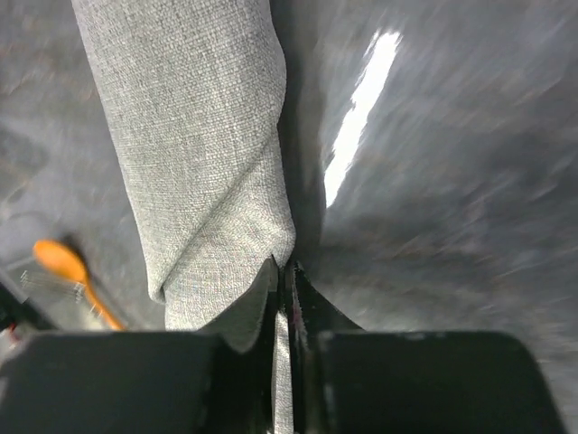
Question: Distance from the spot at pixel x=56, y=187 to the spot at pixel x=109, y=202, in inches?
Answer: Around 2.7 inches, point to point.

Question: How far is the spot at pixel x=56, y=187 from me, looking through this camera, in inches?
Answer: 10.0 inches from the camera.

Question: the spot at pixel x=175, y=302 further from lens than the spot at pixel x=482, y=130
True or false?
Answer: true

Question: Depth reading at the spot at pixel x=507, y=290, in inches?
Answer: It's about 4.3 inches away.

Question: Please report the distance between the lens and the spot at pixel x=525, y=35. Report lengths in inches.
Answer: Around 3.3 inches.

Question: What's the distance to the spot at pixel x=211, y=125 from the camera position, in inches?
Answer: Its depth is about 5.2 inches.

Question: Is the spot at pixel x=109, y=202 more than 4.8 inches from where the picture was taken? True or false?
Answer: true

